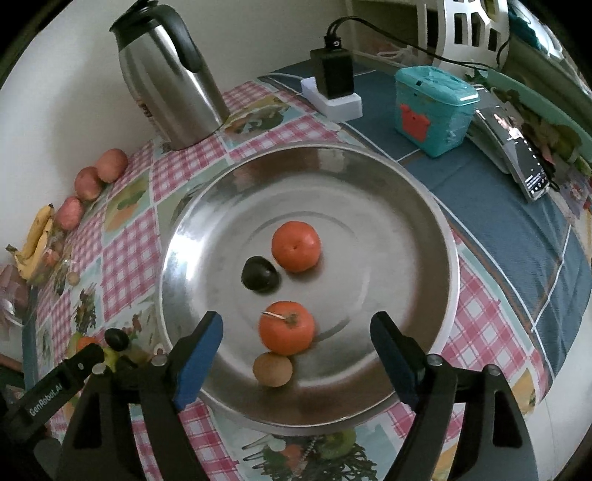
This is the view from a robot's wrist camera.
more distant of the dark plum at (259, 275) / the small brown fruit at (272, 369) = dark plum
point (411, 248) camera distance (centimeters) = 16
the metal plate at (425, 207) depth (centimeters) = 15
